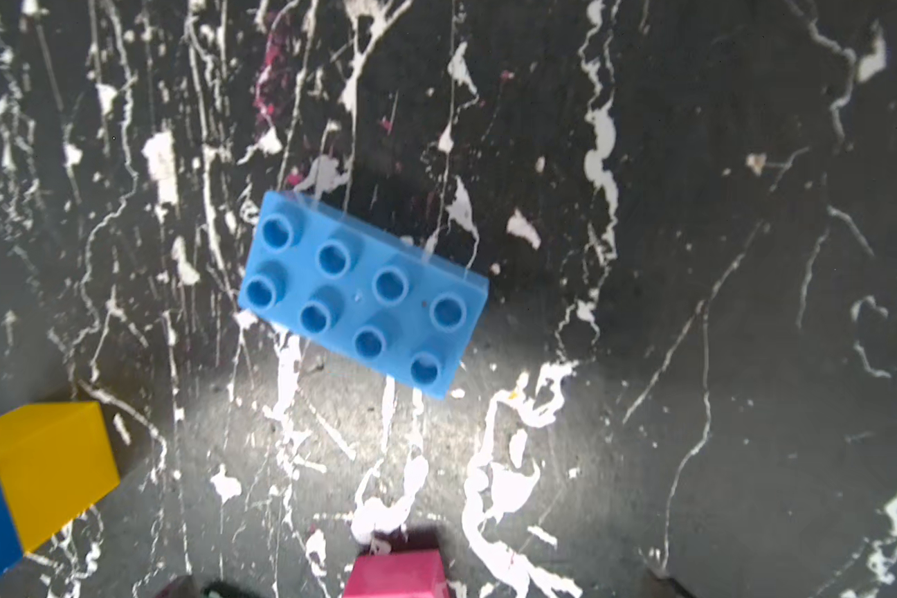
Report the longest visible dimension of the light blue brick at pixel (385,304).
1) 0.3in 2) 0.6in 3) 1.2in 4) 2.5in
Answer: 4
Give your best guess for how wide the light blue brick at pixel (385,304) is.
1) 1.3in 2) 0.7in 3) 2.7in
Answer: 1
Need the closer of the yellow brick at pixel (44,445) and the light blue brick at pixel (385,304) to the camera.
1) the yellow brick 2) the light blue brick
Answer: 2
